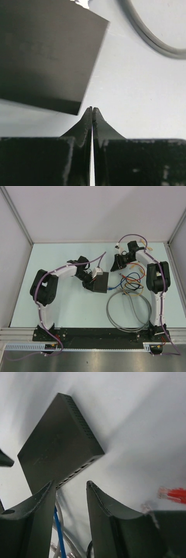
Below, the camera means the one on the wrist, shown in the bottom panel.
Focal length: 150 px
How far does the hand need to go straight ahead to be even with the switch at 59,443?
0.080 m or so.
How far left or right should I steer the arm to line up with the switch at 59,443?
It's 0.018 m to the left.
My fingers vs the red plug at 174,495: how far apart, left to right?
Roughly 0.088 m to the right for the red plug at 174,495.
i need the depth for the red plug at 174,495
It's 0.126 m away.
